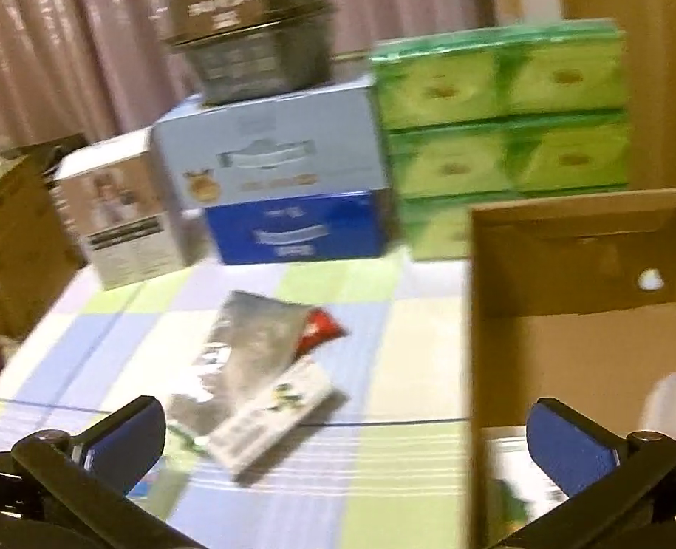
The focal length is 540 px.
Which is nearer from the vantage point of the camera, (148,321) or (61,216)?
(148,321)

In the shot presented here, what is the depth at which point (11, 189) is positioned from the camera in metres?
1.315

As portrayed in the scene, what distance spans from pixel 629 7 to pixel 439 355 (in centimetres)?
55.4

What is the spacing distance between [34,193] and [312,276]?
1157mm

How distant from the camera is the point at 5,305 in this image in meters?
1.235

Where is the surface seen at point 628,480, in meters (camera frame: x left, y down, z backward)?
(-0.044, 0.032, -0.072)

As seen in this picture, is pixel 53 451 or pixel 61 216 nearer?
pixel 53 451

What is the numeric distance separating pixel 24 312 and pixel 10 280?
0.315 feet

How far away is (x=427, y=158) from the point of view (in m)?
0.587

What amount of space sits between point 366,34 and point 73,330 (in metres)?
1.198

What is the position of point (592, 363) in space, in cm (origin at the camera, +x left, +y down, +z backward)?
(-23.1, 8.1, -46.4)

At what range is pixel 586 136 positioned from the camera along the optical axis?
20.55 inches

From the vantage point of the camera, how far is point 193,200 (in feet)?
2.303

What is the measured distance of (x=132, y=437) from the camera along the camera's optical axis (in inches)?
4.15

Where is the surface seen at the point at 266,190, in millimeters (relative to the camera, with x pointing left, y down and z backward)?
(88, -103, -670)

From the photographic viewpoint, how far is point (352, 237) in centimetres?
68.2

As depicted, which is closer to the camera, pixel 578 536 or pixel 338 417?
pixel 578 536

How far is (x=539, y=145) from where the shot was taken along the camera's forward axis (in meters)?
0.543

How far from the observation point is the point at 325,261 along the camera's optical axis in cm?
70.9

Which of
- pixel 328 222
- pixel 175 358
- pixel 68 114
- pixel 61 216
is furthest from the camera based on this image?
pixel 68 114

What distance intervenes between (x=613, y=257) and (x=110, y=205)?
61.1 centimetres

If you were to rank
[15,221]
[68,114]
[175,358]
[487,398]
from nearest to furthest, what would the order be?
[487,398], [175,358], [15,221], [68,114]

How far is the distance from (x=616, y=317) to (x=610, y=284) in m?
0.037
